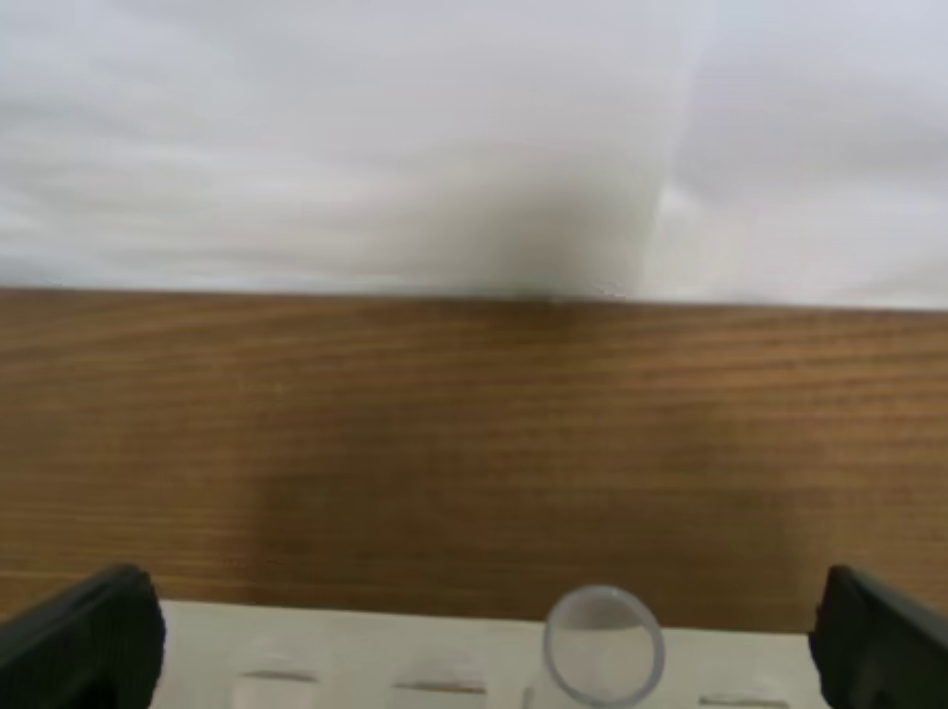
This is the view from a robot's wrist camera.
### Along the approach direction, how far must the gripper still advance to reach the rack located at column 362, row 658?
65 millimeters

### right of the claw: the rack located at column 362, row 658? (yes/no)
No

